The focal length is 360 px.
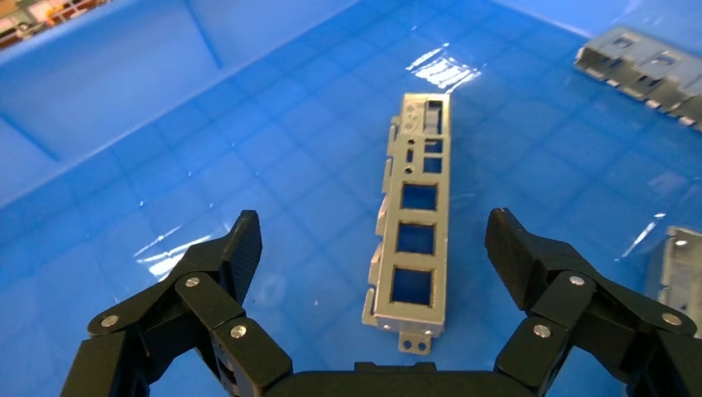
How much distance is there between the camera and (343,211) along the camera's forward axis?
0.779 ft

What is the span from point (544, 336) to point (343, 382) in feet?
0.157

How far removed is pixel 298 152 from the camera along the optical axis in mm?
268

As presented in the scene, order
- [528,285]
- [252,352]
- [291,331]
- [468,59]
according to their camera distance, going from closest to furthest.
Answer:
[252,352], [528,285], [291,331], [468,59]

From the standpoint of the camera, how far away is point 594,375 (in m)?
0.170

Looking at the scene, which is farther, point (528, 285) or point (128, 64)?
point (128, 64)

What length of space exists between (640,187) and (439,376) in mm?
220

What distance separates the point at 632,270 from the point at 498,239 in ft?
0.344

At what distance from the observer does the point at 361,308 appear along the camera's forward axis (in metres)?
0.201

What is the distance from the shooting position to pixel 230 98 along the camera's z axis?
309mm

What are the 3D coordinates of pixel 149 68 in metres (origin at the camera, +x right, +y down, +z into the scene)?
(-0.158, -0.106, 0.279)

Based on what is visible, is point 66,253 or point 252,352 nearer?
point 252,352

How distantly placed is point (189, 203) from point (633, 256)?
27.7cm

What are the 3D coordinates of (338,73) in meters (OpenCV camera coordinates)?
(-0.011, -0.112, 0.310)

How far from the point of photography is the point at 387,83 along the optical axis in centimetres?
29.6

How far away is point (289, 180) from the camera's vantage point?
25.5 cm

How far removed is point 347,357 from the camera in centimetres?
18.7

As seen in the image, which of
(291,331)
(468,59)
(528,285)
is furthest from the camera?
(468,59)

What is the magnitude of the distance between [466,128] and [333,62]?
136 mm

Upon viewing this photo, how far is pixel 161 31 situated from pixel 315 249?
204 millimetres

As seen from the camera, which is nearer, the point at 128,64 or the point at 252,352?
the point at 252,352

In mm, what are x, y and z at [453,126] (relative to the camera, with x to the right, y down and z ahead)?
(74, -56, 262)

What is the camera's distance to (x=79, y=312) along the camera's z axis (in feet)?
0.717
